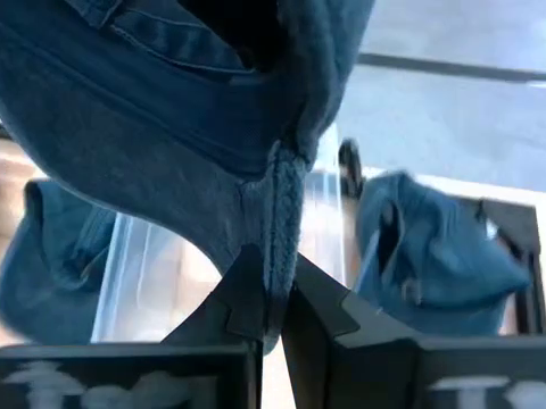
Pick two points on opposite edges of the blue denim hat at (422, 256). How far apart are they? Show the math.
Physical span ≈ 16.9 cm
Edges: (357, 219), (504, 304)
Span in pixels = sqrt((504 - 357)^2 + (304 - 219)^2) = 170 px
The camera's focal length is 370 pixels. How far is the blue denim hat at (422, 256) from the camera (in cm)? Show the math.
Distance from the camera = focal length * physical span / span in pixels = 370 * 16.9 / 170 = 36.8 cm
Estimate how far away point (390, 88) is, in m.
1.61
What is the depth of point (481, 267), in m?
0.38
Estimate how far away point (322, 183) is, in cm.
48.3
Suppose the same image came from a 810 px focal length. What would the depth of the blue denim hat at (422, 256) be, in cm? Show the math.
Distance from the camera = focal length * physical span / span in pixels = 810 * 16.9 / 170 = 80.5 cm
